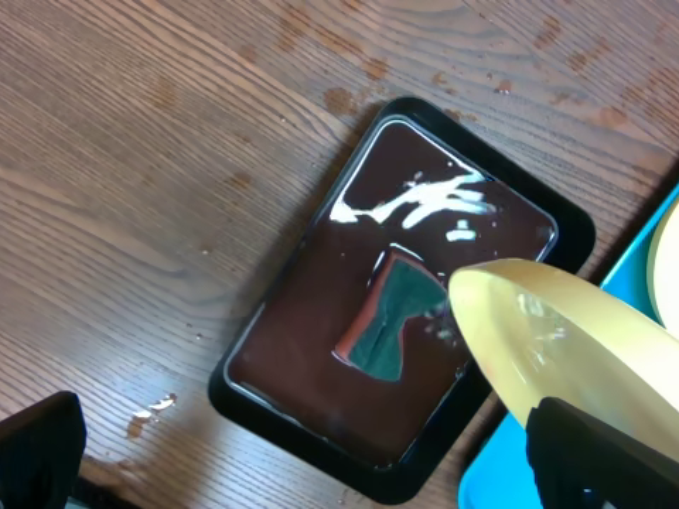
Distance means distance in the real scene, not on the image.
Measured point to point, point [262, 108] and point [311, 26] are 70 mm apart.
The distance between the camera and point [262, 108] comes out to 344 mm.
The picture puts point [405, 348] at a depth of 380 mm.
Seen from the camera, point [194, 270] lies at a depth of 356 mm.
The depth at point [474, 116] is 362 mm.
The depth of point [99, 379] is 360 mm.
